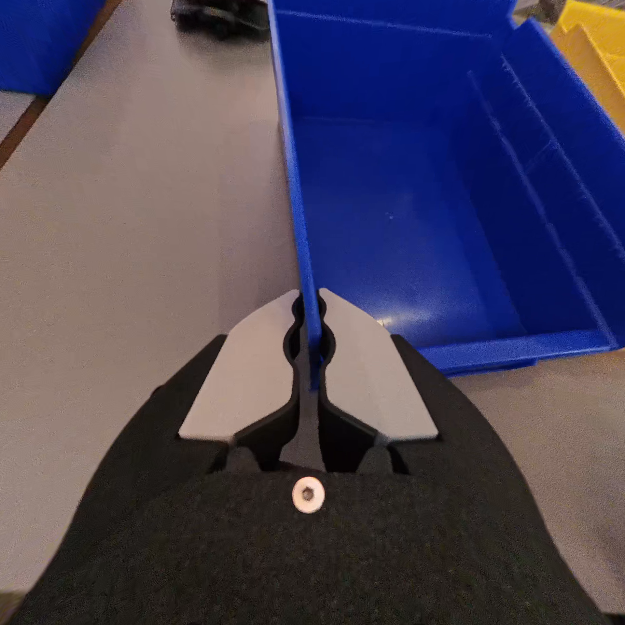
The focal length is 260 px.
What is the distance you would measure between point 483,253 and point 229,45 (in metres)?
0.374

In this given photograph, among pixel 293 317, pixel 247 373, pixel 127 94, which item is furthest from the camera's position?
pixel 127 94

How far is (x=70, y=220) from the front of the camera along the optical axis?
205mm

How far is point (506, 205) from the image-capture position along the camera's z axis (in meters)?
0.228

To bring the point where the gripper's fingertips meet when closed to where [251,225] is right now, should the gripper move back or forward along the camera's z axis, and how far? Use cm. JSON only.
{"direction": "forward", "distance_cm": 8.3}

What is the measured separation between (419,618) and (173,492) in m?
0.044

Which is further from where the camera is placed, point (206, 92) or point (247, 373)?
point (206, 92)

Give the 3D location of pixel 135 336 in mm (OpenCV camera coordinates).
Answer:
(-122, 16, 181)

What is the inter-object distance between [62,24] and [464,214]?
442mm

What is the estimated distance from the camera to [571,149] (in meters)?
0.183

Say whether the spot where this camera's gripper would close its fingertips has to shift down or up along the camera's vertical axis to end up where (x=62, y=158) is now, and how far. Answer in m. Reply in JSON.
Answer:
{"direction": "up", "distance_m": 0.122}

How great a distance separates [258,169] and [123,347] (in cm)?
19.0

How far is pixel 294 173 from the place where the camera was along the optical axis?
0.416ft

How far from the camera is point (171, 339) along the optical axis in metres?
0.184

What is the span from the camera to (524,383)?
0.677 ft

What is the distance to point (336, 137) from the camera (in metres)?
0.278

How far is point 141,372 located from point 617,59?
0.507 m

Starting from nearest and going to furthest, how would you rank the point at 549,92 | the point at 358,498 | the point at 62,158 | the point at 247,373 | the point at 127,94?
the point at 358,498 → the point at 247,373 → the point at 549,92 → the point at 62,158 → the point at 127,94

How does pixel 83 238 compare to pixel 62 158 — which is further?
pixel 62 158

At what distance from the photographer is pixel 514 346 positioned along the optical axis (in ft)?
0.508

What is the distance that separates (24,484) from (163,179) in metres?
0.230

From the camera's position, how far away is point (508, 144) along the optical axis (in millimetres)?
225

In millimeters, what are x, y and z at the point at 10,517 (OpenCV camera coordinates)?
(-161, 109, 140)

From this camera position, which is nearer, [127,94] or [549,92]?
[549,92]

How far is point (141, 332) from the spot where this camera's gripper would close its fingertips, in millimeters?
126

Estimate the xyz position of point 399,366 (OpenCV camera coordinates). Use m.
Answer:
(0.027, 0.017, 0.082)

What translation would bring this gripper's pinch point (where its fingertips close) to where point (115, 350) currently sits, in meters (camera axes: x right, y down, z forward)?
(-0.131, 0.035, 0.033)
